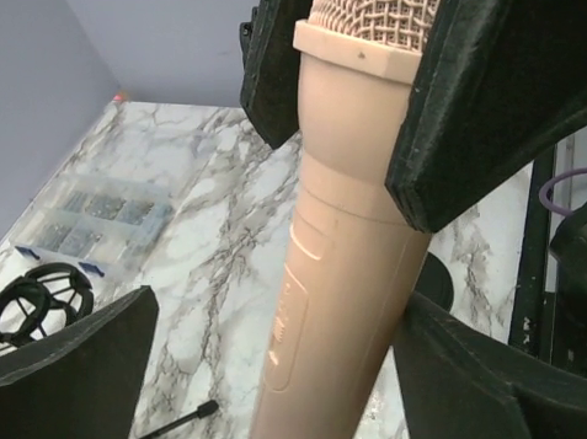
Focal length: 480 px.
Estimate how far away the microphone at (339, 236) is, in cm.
11.1
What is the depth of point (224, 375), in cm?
51.3
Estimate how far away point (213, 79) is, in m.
0.810
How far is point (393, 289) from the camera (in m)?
0.113
